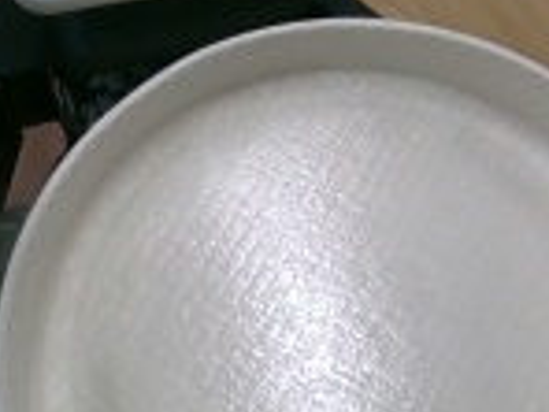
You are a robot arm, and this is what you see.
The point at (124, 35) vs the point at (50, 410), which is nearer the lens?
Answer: the point at (50, 410)
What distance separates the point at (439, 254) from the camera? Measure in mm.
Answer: ~79 millimetres
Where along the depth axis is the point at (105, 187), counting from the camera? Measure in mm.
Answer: ~80 millimetres
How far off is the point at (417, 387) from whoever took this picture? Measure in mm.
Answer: ~75 millimetres
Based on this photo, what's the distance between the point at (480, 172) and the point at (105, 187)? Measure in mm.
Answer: ~38 millimetres
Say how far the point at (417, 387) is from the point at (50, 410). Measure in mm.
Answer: ~34 millimetres
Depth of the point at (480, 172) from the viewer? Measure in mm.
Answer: ~83 millimetres
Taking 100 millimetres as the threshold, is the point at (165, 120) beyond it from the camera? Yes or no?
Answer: no
